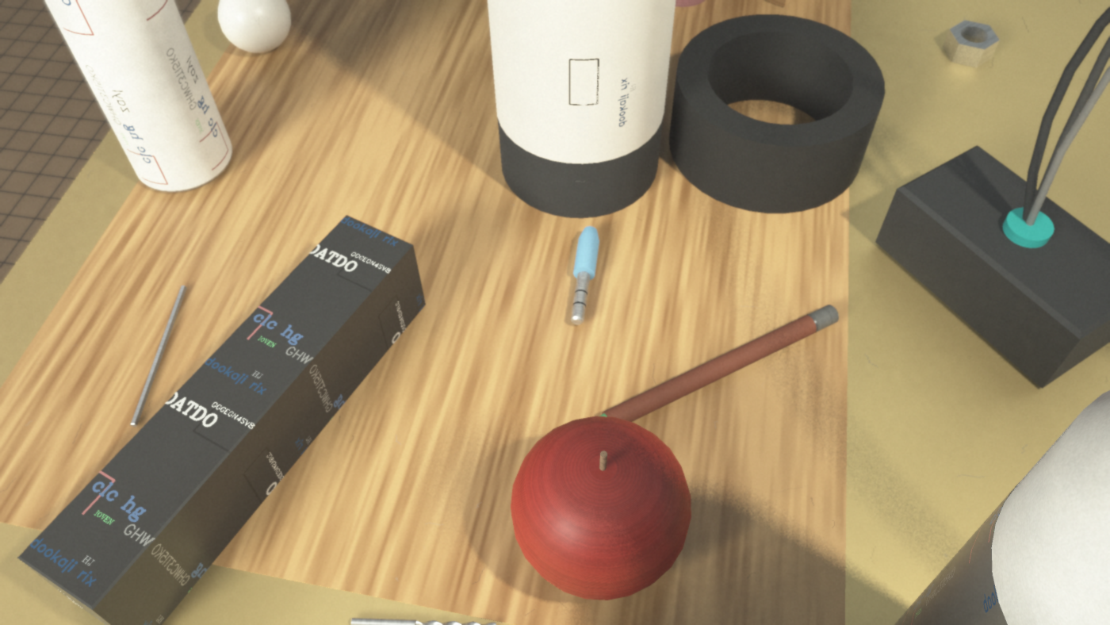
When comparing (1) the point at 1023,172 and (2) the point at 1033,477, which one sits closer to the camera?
(2) the point at 1033,477

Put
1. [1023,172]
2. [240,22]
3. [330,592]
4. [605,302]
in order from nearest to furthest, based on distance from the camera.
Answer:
[330,592] → [605,302] → [1023,172] → [240,22]

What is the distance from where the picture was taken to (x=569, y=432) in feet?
1.111

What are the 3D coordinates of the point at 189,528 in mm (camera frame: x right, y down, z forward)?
(-139, 82, 346)

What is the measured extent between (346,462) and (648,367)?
14.4cm

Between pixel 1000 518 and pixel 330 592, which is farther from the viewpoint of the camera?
pixel 330 592

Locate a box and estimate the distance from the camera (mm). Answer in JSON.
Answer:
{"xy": [231, 431], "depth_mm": 355}

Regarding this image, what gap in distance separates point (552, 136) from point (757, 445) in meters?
0.175

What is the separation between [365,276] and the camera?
0.401 m

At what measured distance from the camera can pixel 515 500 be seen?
33.8 cm

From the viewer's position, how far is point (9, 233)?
4.668ft

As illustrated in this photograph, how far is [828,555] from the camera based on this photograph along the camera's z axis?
1.212 ft

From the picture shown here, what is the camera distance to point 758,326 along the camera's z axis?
43.9 cm

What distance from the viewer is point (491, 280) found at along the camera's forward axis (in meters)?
0.458

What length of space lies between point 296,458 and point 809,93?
0.344m

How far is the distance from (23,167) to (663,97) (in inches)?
55.98

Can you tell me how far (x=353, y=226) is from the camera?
419mm

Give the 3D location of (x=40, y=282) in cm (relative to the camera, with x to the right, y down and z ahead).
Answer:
(-26.2, -1.5, 46.2)
